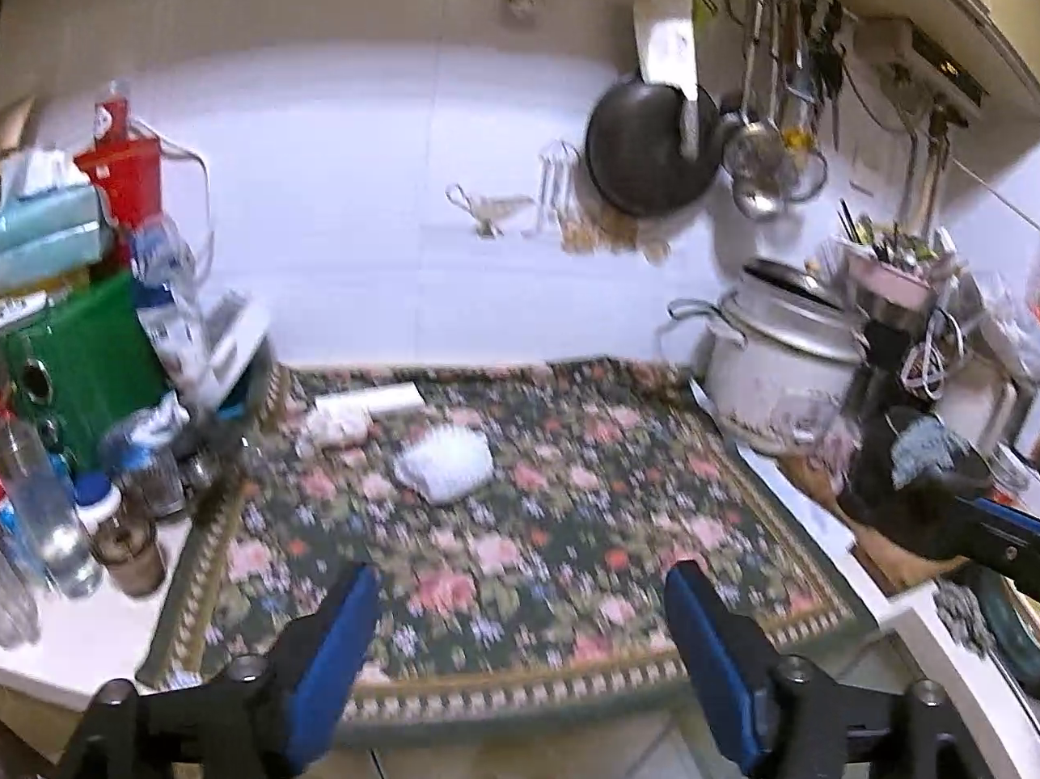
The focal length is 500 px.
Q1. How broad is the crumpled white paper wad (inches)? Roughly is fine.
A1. approximately 5 inches

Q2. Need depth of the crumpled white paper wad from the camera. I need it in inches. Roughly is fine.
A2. approximately 23 inches

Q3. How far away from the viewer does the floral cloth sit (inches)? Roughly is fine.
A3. approximately 21 inches

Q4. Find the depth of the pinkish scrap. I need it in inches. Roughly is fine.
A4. approximately 26 inches

